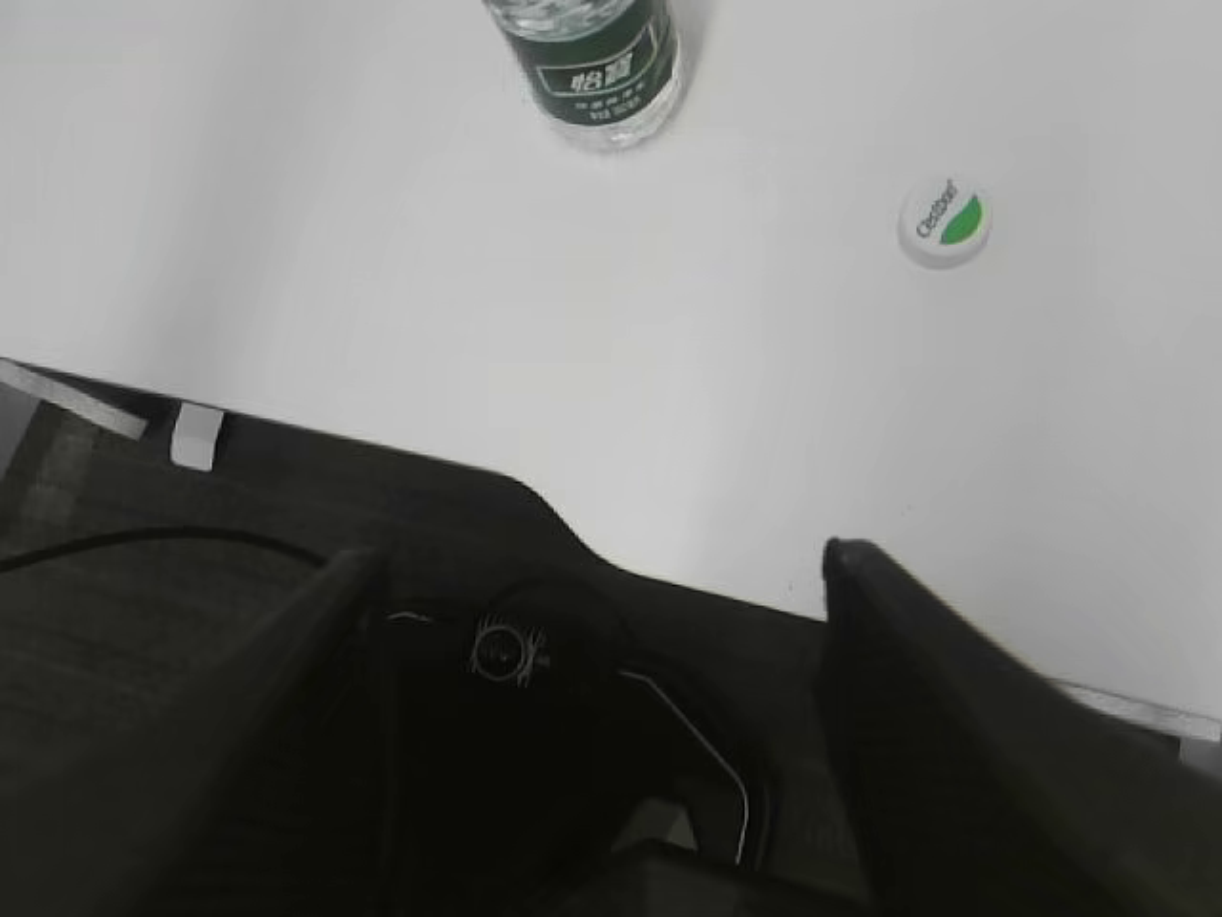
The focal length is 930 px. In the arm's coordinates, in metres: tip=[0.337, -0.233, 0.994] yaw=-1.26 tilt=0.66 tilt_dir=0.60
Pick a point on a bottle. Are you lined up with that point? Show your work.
Bottle: pixel (589, 65)
Going straight down, the gripper lands at: (725, 617)
Gap right in the picture ≈ -0.035 m
Gap up in the picture ≈ 0.178 m
Picture right, in the arm's axes = (cos(yaw), sin(yaw)) = (cos(-1.26), sin(-1.26)) = (0.306, -0.952)
Picture up, in the arm's axes = (-sin(yaw), cos(yaw)) = (0.952, 0.306)
Move = gap right · picture right + gap up · picture up = -0.035 · (0.306, -0.952) + 0.178 · (0.952, 0.306) = (0.159, 0.088) m
Goal = tip + move = (0.337, -0.233) + (0.159, 0.088) = (0.496, -0.145) m
Distance to move = √(0.159² + 0.088²) = 0.182 m
Lined up (within 0.02 m)? 0.182 ≥ 0.02, so no
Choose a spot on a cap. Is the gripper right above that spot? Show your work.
Cap: pixel (946, 224)
Going straight down, the gripper lands at: (725, 617)
Gap right in the picture ≈ 0.081 m
Gap up in the picture ≈ 0.131 m
Picture right, in the arm's axes = (cos(yaw), sin(yaw)) = (cos(-1.26), sin(-1.26)) = (0.306, -0.952)
Picture up, in the arm's axes = (-sin(yaw), cos(yaw)) = (0.952, 0.306)
Move = gap right · picture right + gap up · picture up = 0.081 · (0.306, -0.952) + 0.131 · (0.952, 0.306) = (0.149, -0.037) m
Goal = tip + move = (0.337, -0.233) + (0.149, -0.037) = (0.486, -0.270) m
Distance to move = √(0.149² + (-0.037)²) = 0.154 m
Lined up (within 0.02 m)? 0.154 ≥ 0.02, so no
